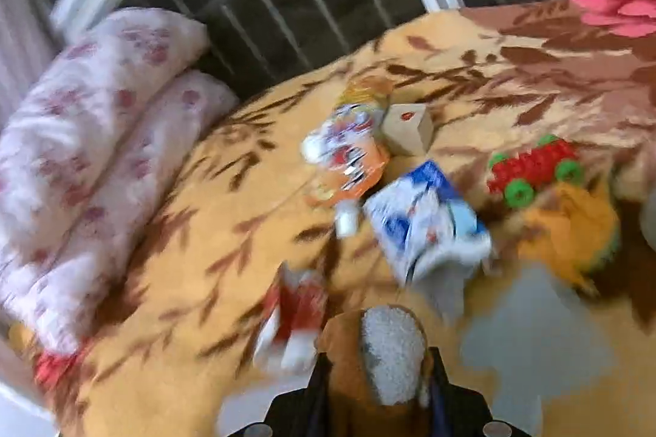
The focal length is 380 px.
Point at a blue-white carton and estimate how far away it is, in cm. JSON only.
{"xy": [425, 219], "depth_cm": 21.0}
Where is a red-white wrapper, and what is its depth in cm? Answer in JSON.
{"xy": [294, 316], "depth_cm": 23.6}
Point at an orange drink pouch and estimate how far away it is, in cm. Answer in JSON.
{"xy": [349, 155], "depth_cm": 28.6}
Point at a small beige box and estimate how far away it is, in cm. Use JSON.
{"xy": [407, 128], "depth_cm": 29.3}
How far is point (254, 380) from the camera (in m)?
0.242
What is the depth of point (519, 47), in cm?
35.3
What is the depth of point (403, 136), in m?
0.301
